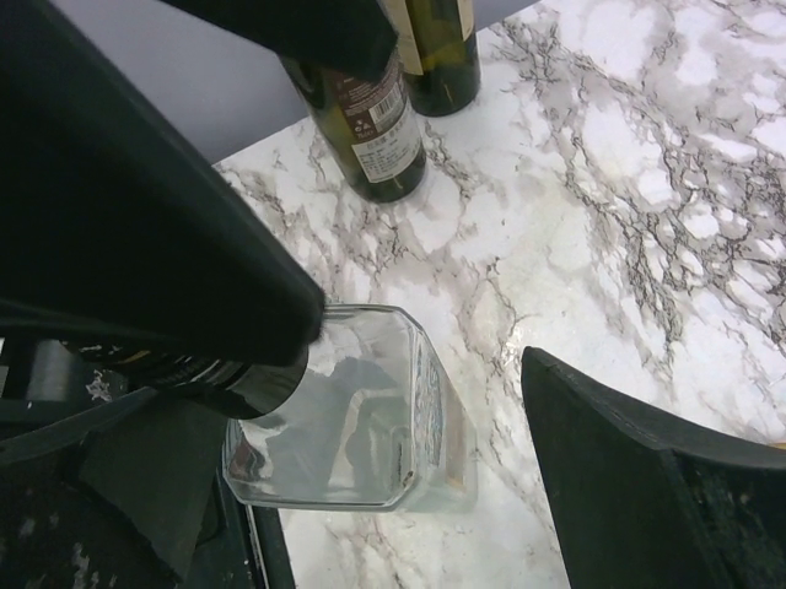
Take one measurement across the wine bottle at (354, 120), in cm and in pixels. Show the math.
Physical span ≈ 6.7 cm
Edge pixels: (324, 137), (405, 92)
Span in pixels = √((405 - 324)² + (137 - 92)²) = 93 px
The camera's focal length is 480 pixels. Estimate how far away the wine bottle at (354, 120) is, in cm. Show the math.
Distance from the camera = focal length × physical span / span in pixels = 480 × 6.7 / 93 = 34.6 cm
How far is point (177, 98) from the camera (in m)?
0.472
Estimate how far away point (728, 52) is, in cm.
39.7
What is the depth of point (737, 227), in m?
0.335
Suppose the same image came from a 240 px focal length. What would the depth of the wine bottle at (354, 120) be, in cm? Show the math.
Distance from the camera = focal length × physical span / span in pixels = 240 × 6.7 / 93 = 17.3 cm
